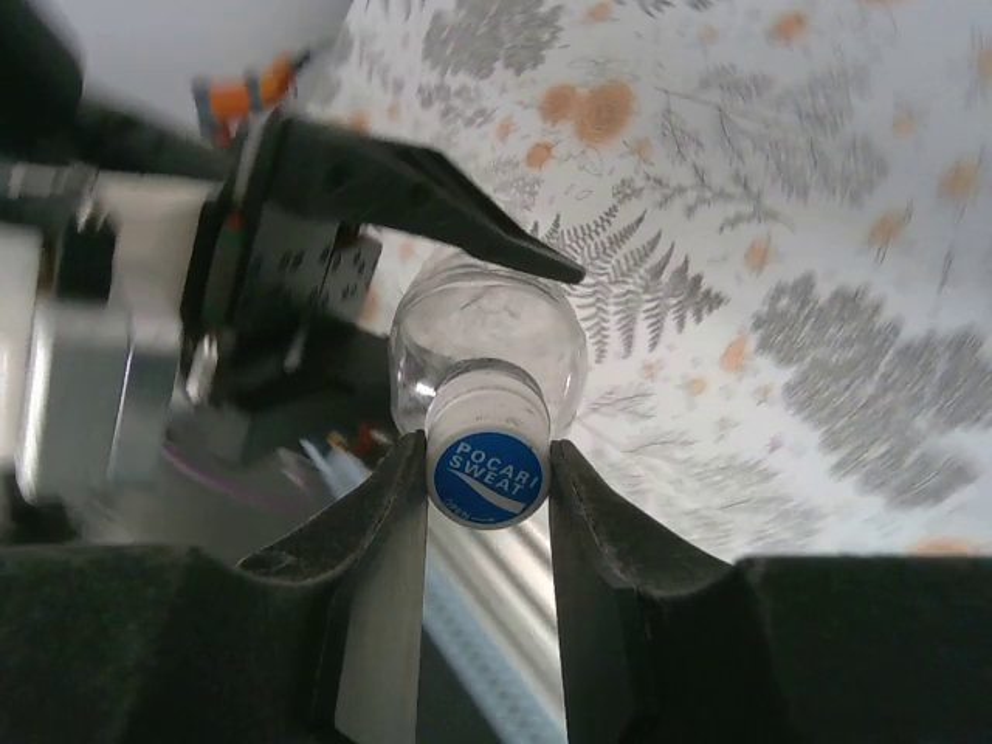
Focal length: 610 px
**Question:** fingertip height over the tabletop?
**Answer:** 23.4 cm

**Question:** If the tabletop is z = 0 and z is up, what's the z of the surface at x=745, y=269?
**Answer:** 0.0 cm

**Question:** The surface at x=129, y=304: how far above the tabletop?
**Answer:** 30.5 cm

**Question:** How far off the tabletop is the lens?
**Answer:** 35.0 cm

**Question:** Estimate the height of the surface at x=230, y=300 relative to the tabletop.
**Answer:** 27.0 cm

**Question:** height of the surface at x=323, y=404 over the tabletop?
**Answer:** 23.1 cm

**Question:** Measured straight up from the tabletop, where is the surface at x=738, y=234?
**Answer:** 0.0 cm

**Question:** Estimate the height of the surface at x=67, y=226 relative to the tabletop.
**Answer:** 31.8 cm

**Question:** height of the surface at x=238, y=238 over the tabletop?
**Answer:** 27.3 cm

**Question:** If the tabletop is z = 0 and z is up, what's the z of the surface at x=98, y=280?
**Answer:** 31.1 cm

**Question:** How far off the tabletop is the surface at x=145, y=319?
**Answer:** 30.4 cm

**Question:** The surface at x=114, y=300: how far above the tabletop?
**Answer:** 30.8 cm

